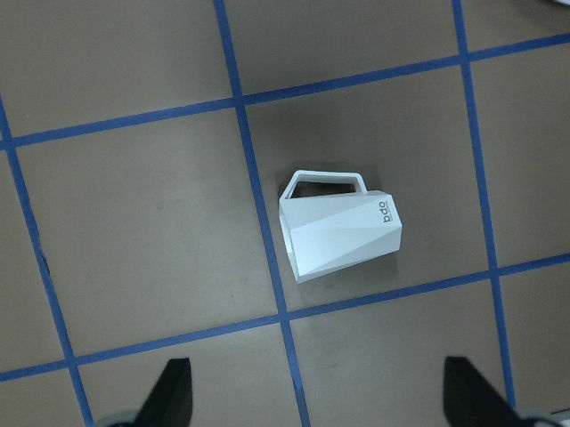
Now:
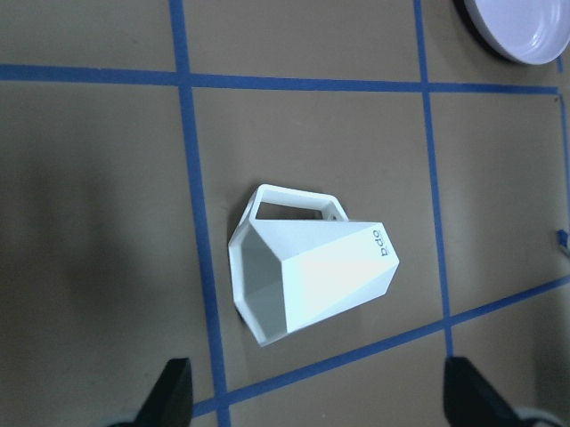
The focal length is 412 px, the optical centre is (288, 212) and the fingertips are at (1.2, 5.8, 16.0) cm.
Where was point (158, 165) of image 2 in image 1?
[227, 163]
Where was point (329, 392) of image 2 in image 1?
[369, 320]
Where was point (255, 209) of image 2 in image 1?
[289, 189]
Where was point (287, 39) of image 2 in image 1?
[319, 50]
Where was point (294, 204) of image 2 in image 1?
[328, 181]
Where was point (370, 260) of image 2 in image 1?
[373, 225]
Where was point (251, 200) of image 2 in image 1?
[290, 182]
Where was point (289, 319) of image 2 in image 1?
[299, 269]
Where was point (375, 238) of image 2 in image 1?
[380, 208]
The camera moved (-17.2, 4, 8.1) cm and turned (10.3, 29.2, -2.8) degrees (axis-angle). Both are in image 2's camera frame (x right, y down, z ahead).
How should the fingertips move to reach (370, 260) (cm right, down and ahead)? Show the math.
Match in image 1: (373, 225)
Lens distortion: small
With the camera's turn undone = (373, 225) rotated by (-10.3, -29.2, 2.8) degrees = (154, 302)
Disparity in x = 154 - 370 = -216 px
Pixels from centre = 154 - 288 = -134 px
Depth = (focal length * move right - pixels from centre * move ahead) / disparity = (412 * (-17.2) - (-134) * 8.1) / (-216) = (-7086.4 - (-1085.4)) / (-216) = -6001 / (-216) = 27.8 cm
Right of the camera = (x - centre x) * depth / focal length = (370 - 288) * 27.8 / 412 = 5.5 cm
Down from the camera = (y - centre y) * depth / focal length = (260 - 212) * 27.8 / 412 = 3.2 cm
Offset = (right, down, depth) - fingertips = (5.5, 3.2, 27.8) - (1.2, 5.8, 16.0) = (4.3, -2.6, 11.8) cm
Is that point where the fingertips would close? no
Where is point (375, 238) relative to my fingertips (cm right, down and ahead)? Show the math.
Match in image 1: (380, 208)
Lens distortion: small
With the camera's turn undone = (380, 208) rotated by (-10.3, -29.2, 2.8) degrees = (162, 284)
Disparity in x = 162 - 375 = -213 px
Pixels from centre = 162 - 288 = -126 px
Depth = (focal length * move right - pixels from centre * move ahead) / disparity = (412 * (-17.2) - (-126) * 8.1) / (-213) = (-7086.4 - (-1020.6)) / (-213) = -6065.8 / (-213) = 28.5 cm
Right of the camera = (x - centre x) * depth / focal length = (375 - 288) * 28.5 / 412 = 6.0 cm
Down from the camera = (y - centre y) * depth / focal length = (238 - 212) * 28.5 / 412 = 1.8 cm
Offset = (right, down, depth) - fingertips = (6.0, 1.8, 28.5) - (1.2, 5.8, 16.0) = (4.8, -4.0, 12.5) cm
Is that point where the fingertips would close? no
